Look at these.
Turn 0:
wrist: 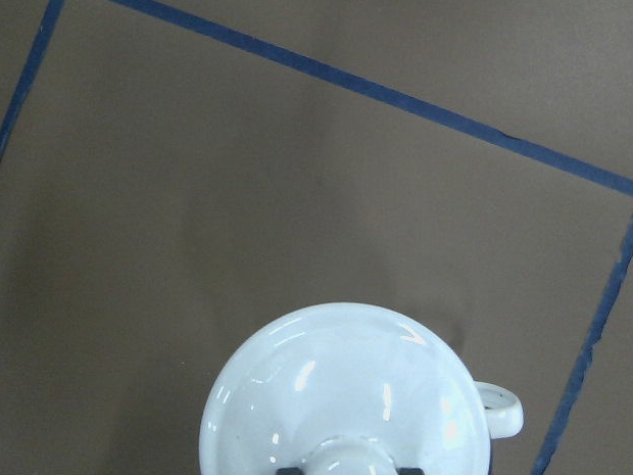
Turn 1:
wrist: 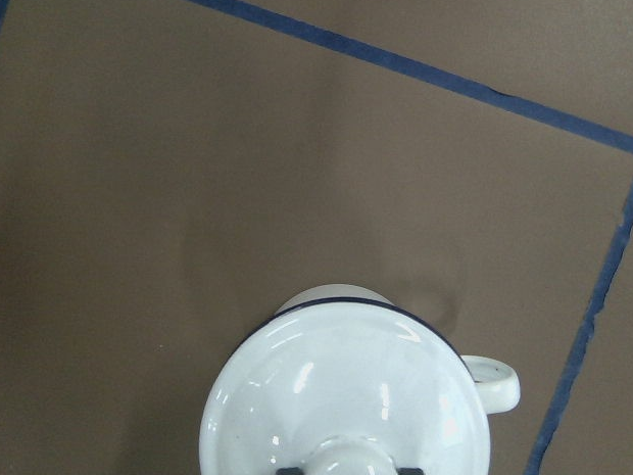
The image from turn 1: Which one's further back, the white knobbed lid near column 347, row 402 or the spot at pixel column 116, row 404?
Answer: the spot at pixel column 116, row 404
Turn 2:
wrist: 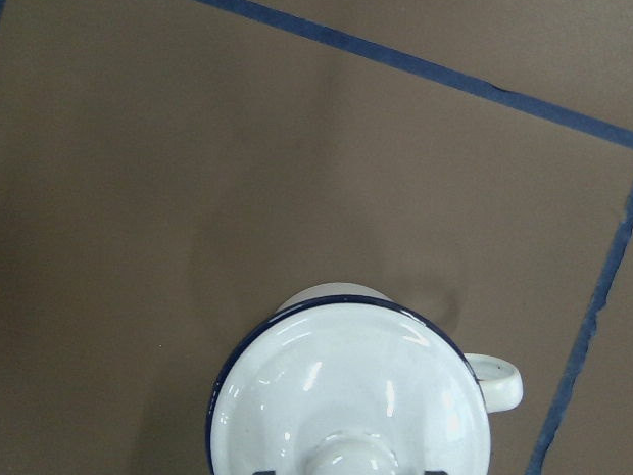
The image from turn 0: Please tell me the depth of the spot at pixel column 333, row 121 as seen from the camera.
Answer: 30 centimeters
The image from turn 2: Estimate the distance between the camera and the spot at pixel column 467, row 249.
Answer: 28 centimeters
